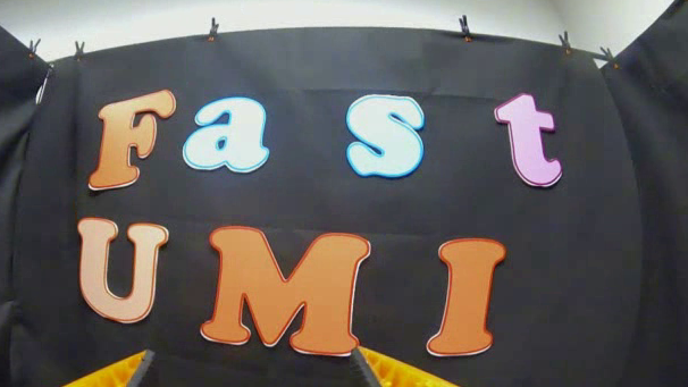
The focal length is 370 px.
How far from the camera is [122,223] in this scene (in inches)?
31.01

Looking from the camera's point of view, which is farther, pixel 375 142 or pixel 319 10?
pixel 319 10

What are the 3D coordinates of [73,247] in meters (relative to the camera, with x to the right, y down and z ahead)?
(-0.686, 0.163, 0.763)

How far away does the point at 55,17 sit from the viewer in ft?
5.480

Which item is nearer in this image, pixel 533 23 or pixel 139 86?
pixel 139 86

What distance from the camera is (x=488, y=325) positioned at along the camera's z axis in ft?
2.335

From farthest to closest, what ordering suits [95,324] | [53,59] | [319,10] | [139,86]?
[319,10] > [53,59] > [139,86] > [95,324]

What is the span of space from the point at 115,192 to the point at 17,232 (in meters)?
0.387

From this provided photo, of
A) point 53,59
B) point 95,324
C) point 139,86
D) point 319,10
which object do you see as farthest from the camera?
point 319,10

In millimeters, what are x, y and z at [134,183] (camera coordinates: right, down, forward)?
(-517, -32, 821)

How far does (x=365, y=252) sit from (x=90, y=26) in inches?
86.78

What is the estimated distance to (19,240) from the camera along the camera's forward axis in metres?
0.763

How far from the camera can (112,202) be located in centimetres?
80.6

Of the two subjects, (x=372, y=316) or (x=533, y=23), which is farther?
(x=533, y=23)

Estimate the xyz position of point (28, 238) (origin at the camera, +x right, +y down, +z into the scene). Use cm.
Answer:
(-87.4, 14.8, 76.5)

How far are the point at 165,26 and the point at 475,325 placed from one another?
2056mm

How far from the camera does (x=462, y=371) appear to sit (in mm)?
681

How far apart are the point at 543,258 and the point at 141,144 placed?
3.410 ft

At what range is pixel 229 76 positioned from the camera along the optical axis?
91.9 cm

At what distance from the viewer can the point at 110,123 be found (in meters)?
0.880

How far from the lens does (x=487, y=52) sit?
3.085 ft

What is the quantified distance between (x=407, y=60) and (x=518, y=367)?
0.890 meters

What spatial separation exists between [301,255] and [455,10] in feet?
6.175
